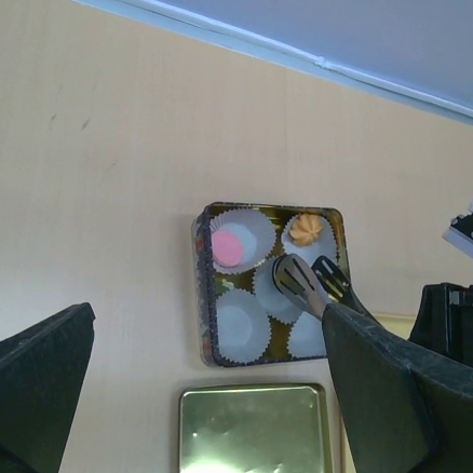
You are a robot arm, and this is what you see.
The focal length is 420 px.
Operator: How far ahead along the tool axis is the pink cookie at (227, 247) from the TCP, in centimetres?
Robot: 22.9 cm
